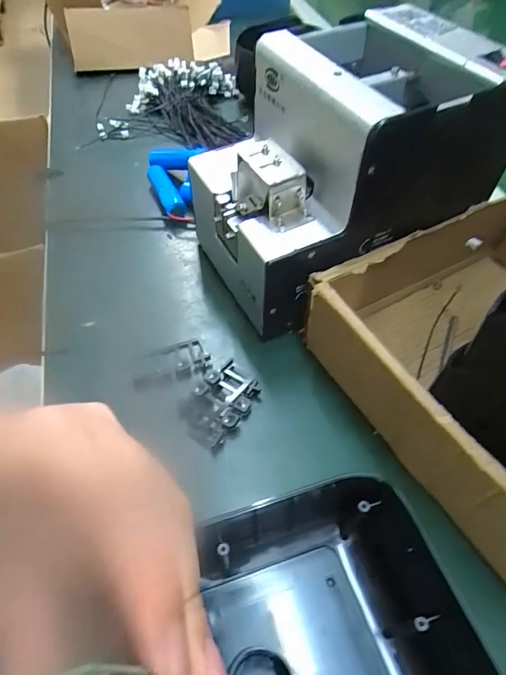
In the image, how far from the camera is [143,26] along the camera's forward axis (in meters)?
0.553

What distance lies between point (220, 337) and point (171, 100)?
348mm

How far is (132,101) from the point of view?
51.3 centimetres

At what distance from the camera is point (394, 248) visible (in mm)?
270

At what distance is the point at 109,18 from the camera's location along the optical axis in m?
0.532

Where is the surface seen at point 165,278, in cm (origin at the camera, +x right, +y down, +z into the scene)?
(-7.3, -4.8, 34.6)

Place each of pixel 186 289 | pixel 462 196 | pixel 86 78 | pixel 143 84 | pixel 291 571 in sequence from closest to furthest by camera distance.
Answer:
1. pixel 291 571
2. pixel 462 196
3. pixel 186 289
4. pixel 143 84
5. pixel 86 78

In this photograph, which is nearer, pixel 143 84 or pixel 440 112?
pixel 440 112

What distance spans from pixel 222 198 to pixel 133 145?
25.7 cm

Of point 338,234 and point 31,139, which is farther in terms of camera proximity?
point 31,139

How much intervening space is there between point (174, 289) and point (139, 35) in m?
0.429

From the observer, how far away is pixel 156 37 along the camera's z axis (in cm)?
56.9

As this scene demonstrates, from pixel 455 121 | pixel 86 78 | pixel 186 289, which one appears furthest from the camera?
pixel 86 78

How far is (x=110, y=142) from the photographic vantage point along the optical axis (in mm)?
475

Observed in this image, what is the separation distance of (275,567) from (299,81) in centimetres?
26.3

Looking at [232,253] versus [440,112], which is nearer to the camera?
[440,112]

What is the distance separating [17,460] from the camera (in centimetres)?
12.3

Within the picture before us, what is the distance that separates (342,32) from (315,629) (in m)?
0.358

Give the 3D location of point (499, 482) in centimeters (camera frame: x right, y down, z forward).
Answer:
(10.3, 6.1, 17.8)

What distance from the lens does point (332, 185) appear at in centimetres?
26.7

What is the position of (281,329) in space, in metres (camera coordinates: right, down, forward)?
(0.020, -0.005, 0.299)

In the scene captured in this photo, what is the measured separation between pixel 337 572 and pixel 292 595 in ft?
0.084

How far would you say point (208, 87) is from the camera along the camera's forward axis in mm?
516
